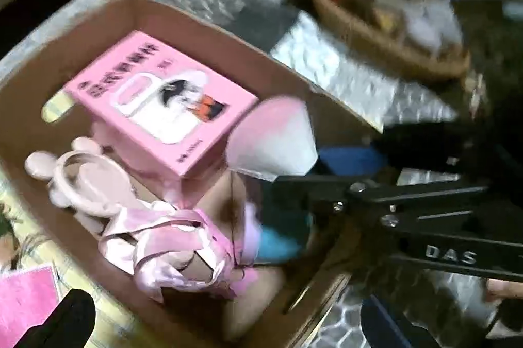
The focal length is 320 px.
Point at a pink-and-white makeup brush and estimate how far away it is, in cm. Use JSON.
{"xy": [276, 138], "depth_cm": 16.2}
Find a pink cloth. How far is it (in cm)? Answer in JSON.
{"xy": [13, 324], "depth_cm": 26.2}
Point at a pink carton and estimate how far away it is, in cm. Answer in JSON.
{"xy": [163, 102], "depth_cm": 26.5}
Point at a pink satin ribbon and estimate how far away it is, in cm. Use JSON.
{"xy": [173, 246], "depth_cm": 28.9}
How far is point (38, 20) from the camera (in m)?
0.761
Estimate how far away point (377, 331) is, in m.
0.095
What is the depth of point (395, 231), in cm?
10.9
